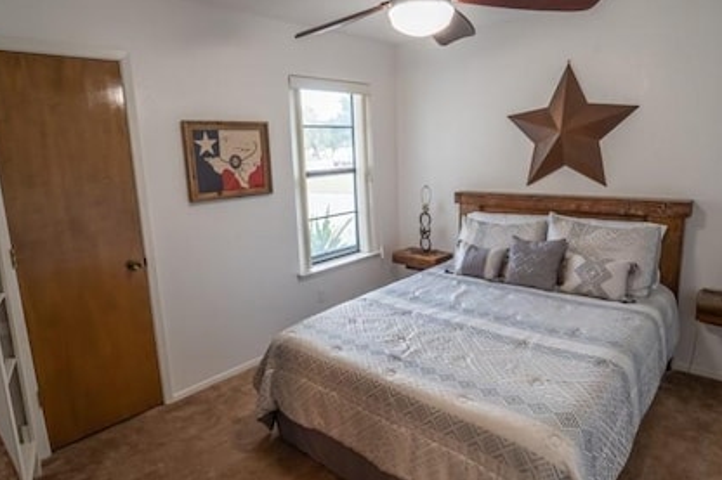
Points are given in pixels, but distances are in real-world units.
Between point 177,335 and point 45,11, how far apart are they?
191cm

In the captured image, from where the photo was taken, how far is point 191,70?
2.81 meters

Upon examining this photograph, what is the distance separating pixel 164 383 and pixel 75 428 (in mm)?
500

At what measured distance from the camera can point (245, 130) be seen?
3103mm

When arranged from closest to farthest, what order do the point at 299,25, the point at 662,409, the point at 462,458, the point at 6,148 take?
the point at 462,458, the point at 6,148, the point at 662,409, the point at 299,25

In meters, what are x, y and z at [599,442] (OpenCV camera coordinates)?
(0.86, 0.73, 1.67)

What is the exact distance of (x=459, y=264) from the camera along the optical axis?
334cm

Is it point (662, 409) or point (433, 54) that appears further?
point (433, 54)

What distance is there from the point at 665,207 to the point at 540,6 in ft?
5.51

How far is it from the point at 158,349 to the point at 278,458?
105cm

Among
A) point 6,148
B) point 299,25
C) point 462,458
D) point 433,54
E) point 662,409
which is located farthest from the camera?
point 433,54

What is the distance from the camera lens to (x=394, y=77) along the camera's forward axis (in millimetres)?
4212

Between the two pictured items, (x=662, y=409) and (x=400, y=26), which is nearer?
(x=400, y=26)

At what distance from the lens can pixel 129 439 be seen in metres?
2.62

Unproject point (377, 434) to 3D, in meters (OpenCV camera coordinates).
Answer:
(0.07, 0.80, 1.93)

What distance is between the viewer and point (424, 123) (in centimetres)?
411

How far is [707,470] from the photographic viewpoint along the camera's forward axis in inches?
86.0

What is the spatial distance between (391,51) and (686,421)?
138 inches

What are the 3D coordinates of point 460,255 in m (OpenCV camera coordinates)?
(0.74, 0.11, 3.37)

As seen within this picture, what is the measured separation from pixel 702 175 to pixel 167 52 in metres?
3.34

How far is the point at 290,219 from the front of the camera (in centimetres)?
352

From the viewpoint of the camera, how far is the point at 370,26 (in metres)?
3.51

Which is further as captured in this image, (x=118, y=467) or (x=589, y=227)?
(x=589, y=227)
